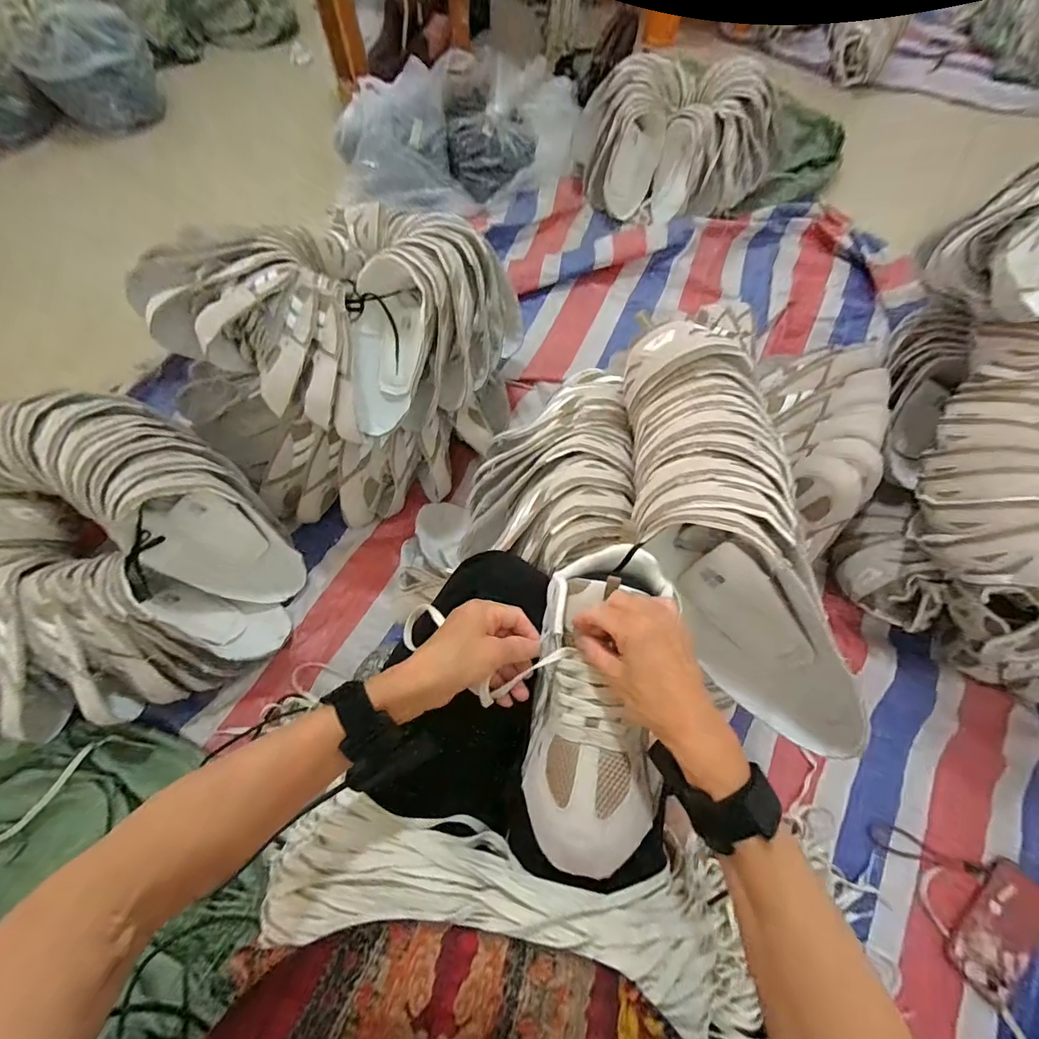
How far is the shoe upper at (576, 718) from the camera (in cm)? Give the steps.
Edge pixels: (615, 544), (594, 881)
Physical size ~ 28.3 cm
Apparent size = sqrt((615 - 594)**2 + (881 - 544)**2) = 338 px
Focal length ~ 460 px
Depth = focal length * physical size / apparent size = 460 * 28.3 / 338 = 38.5 cm
